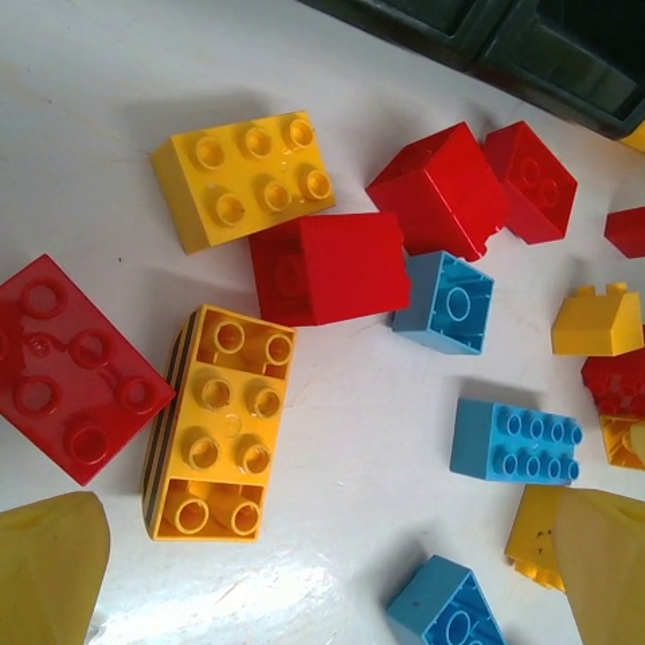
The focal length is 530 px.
Which way should the camera turn, right or left, for the blue brick near (503, 442) to still be visible after whatever is at the centre of the current view has left the frame?
[A] right
[B] left
Answer: [A] right
Shifting my gaze from the blue brick near (503, 442) to the yellow brick near (243, 178) in this shot, do my eyes move left or right?
[A] right
[B] left
Answer: [B] left
